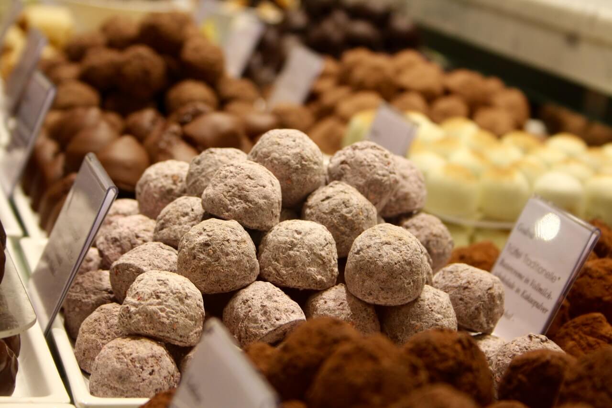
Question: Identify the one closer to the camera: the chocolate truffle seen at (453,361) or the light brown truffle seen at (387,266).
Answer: The chocolate truffle

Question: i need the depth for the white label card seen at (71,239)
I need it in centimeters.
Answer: 42.4 centimetres

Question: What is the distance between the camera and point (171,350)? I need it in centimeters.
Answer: 39.3 centimetres

